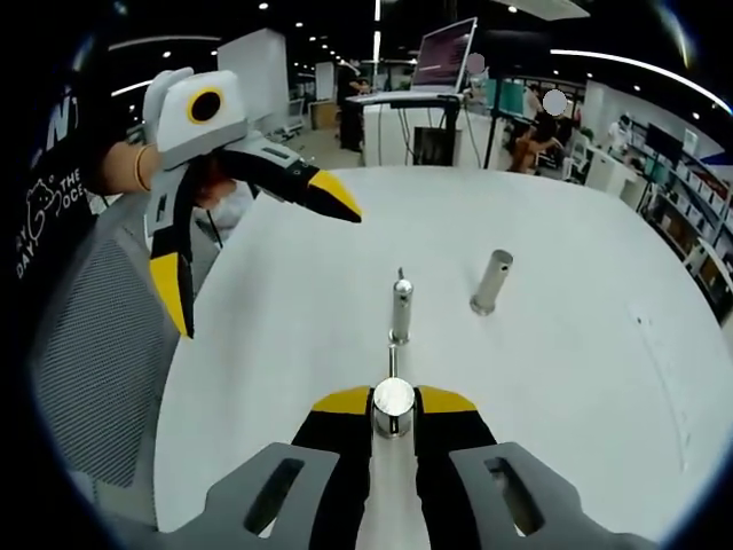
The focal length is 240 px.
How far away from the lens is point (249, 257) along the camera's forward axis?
286 mm

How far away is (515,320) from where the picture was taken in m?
0.21

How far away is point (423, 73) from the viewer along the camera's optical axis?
555mm

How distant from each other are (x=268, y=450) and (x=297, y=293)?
201 mm

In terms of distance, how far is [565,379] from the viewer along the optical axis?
0.16 meters

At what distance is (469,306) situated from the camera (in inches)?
8.92

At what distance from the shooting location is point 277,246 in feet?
0.98

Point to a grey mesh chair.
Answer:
[104,345]

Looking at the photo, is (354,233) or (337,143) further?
(337,143)

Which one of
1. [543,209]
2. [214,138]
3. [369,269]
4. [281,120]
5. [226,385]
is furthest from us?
[281,120]

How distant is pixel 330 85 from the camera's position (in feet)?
11.51

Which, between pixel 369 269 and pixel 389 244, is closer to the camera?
pixel 369 269

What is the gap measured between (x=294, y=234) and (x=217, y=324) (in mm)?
164

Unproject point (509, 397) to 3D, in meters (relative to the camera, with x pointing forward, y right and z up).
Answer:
(0.159, 0.102, -0.094)

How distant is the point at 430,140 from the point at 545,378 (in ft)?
7.47

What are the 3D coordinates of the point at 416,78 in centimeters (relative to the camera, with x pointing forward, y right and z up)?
(60.7, 11.6, 68.1)

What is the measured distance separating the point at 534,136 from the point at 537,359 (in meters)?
2.31

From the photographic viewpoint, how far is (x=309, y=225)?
0.33 m
